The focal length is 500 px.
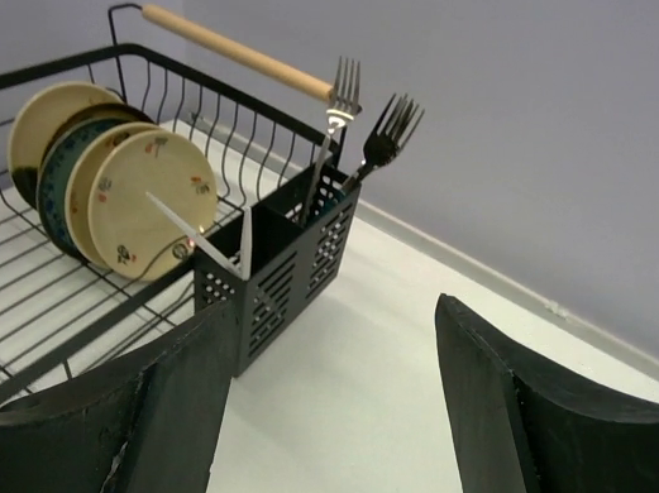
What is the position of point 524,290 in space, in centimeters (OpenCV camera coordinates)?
(24.1, 5.4, 60.6)

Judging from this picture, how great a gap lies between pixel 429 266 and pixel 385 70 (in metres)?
0.238

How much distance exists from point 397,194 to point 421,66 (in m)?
0.172

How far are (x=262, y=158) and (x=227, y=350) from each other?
2.016 ft

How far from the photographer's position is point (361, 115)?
0.633m

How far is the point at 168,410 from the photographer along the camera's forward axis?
96mm

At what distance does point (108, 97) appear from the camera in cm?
55.6

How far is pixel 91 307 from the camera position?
0.488 m

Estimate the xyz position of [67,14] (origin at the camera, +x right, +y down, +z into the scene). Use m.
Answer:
(-0.306, -0.272, 0.593)

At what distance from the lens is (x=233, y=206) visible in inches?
24.07

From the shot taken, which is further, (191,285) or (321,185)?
(191,285)

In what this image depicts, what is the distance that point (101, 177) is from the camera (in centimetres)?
44.6

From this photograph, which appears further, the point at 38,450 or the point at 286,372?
the point at 286,372

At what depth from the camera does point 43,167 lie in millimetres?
448

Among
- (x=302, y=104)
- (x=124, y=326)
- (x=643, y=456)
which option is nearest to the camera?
(x=643, y=456)

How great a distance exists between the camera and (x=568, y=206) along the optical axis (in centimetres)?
52.9

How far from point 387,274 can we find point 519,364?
0.494 meters

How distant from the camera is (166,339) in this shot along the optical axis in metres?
0.111

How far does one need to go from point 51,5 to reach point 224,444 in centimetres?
51.6

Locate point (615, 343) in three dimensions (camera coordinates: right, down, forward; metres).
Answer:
(0.331, 0.112, 0.560)

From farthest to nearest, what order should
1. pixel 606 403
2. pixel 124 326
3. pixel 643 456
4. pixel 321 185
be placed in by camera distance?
pixel 124 326
pixel 321 185
pixel 606 403
pixel 643 456

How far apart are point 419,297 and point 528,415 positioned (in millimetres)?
499

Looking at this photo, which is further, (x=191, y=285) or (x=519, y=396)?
(x=191, y=285)
